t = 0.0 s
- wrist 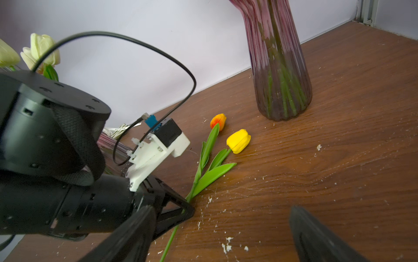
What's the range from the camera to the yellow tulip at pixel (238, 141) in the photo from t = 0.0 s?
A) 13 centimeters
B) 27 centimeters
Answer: B) 27 centimeters
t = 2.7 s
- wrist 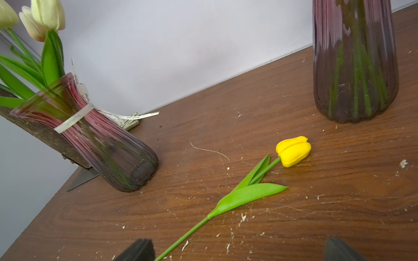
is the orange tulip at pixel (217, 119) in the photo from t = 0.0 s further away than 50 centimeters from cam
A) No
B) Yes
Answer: A) No
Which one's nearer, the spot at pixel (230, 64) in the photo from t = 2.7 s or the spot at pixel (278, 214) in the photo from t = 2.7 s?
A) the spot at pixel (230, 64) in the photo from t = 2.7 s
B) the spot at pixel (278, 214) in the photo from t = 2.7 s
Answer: B) the spot at pixel (278, 214) in the photo from t = 2.7 s
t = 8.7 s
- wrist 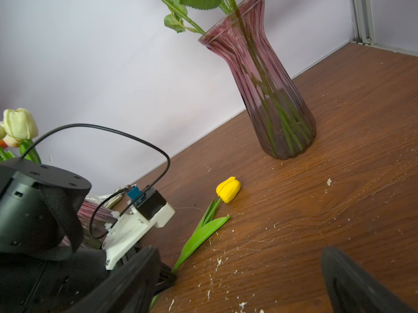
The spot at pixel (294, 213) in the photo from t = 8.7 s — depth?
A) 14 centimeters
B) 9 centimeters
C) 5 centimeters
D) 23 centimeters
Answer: D) 23 centimeters
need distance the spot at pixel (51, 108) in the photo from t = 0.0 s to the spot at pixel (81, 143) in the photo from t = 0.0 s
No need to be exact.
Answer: 3 centimeters.
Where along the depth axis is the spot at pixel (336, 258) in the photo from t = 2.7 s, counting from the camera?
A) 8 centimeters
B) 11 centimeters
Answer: A) 8 centimeters
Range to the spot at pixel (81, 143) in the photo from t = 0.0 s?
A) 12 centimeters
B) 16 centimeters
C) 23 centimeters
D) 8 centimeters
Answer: A) 12 centimeters
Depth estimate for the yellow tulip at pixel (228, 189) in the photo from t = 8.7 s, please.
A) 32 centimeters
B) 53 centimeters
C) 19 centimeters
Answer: A) 32 centimeters
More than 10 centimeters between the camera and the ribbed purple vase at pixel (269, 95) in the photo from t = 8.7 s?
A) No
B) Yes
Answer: B) Yes
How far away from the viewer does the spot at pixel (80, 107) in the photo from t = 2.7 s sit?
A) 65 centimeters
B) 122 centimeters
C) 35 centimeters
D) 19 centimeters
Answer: C) 35 centimeters
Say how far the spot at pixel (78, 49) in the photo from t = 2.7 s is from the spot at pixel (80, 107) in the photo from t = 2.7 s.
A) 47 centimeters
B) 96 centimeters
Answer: A) 47 centimeters
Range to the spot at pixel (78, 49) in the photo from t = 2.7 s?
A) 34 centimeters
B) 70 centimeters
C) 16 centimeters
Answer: B) 70 centimeters
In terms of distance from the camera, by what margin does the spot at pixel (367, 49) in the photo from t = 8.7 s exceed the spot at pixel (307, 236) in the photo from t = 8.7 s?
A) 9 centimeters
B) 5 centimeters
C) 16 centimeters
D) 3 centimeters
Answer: C) 16 centimeters
